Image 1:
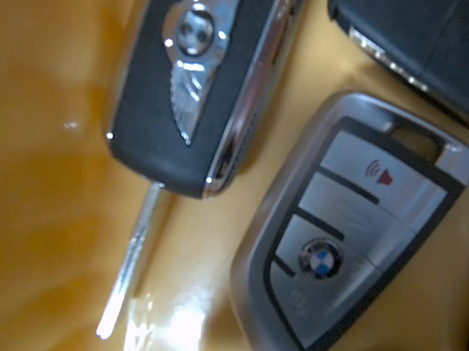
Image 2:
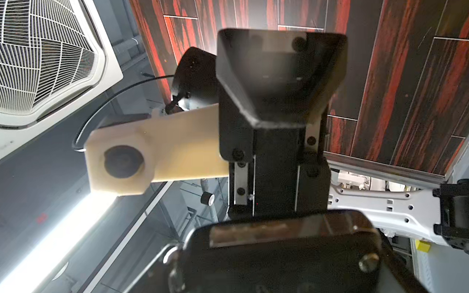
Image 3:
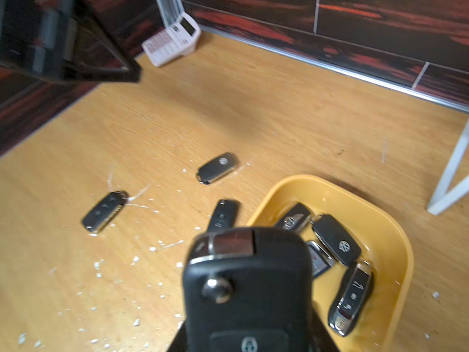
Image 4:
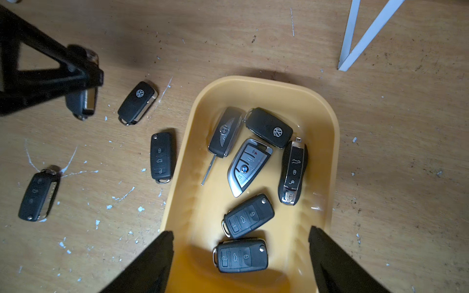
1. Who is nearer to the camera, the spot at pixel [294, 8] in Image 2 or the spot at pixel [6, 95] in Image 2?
The spot at pixel [294, 8] in Image 2
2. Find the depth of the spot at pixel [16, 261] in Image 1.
83mm
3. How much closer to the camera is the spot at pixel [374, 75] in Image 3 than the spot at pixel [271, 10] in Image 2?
96mm
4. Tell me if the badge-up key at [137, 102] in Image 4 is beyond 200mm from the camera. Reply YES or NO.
YES
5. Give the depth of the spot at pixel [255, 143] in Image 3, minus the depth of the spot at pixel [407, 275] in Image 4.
208mm
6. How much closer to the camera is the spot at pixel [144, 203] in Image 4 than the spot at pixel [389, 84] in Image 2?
291mm
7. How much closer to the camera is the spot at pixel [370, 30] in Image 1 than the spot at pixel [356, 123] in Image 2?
565mm
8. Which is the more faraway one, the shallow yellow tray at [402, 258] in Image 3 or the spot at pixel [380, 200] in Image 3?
The spot at pixel [380, 200] in Image 3
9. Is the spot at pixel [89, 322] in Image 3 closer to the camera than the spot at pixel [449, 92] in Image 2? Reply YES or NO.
YES
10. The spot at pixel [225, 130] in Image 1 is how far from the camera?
85mm
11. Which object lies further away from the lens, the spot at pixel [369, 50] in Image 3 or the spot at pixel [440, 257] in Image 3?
The spot at pixel [369, 50] in Image 3
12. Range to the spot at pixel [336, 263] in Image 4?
71mm
